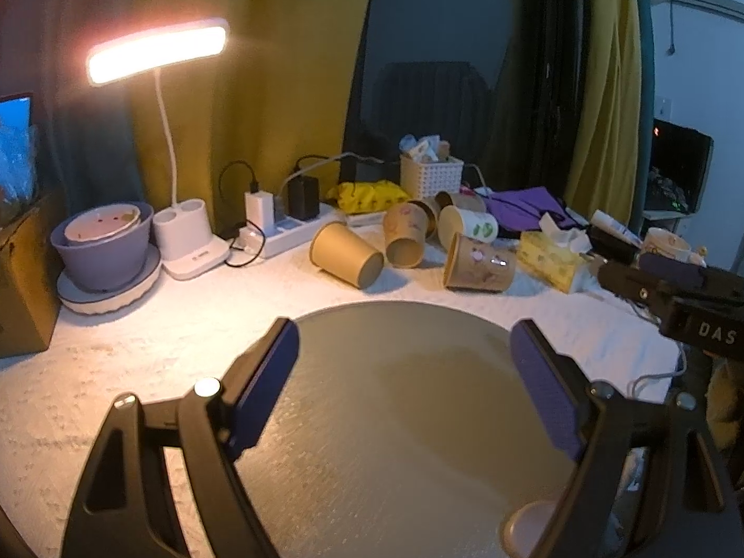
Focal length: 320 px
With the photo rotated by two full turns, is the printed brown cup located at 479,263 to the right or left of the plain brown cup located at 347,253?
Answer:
right
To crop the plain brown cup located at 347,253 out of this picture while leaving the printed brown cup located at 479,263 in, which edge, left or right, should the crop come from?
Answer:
left
